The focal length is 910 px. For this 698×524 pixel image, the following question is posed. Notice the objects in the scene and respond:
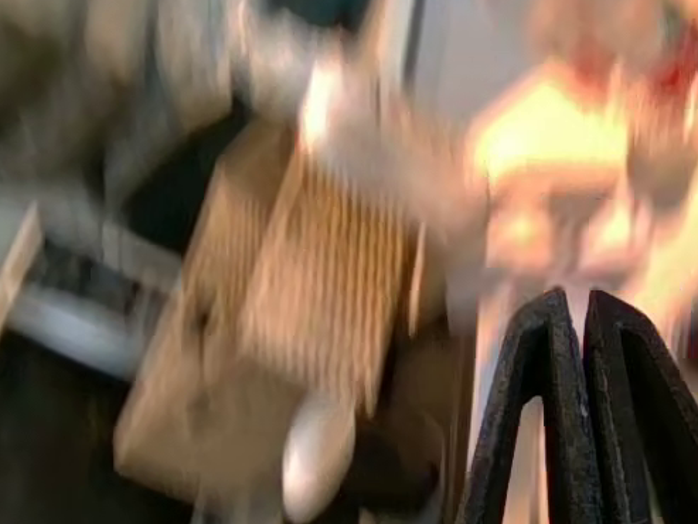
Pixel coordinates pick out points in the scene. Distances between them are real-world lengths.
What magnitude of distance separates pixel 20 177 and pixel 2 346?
2.048ft

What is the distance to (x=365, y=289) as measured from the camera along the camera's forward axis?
2.790 ft

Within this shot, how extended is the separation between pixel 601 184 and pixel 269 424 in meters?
0.385

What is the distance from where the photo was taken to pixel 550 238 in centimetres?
69.9

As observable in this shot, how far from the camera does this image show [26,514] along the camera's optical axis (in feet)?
2.989

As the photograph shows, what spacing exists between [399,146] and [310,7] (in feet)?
1.922

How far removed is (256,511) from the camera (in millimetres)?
975

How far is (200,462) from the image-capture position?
3.068 feet

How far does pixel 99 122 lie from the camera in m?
1.426

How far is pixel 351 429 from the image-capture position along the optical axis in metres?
0.675

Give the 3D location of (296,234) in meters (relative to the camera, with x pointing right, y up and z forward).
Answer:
(-0.043, 0.023, 0.832)

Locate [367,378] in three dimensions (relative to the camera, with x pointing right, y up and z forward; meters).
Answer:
(0.018, -0.103, 0.817)

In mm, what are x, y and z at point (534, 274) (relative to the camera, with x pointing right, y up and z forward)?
(139, -8, 680)

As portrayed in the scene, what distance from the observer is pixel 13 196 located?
5.021 feet

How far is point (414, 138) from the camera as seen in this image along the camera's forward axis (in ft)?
2.601

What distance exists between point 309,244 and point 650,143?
1.029ft
